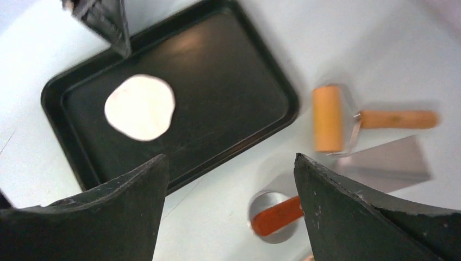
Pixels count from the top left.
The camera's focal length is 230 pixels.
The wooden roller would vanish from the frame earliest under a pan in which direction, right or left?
Left.

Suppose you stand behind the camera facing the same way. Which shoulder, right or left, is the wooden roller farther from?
Left.

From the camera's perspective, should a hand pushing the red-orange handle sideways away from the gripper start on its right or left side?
Left.

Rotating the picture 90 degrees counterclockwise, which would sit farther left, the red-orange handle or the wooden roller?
The wooden roller.

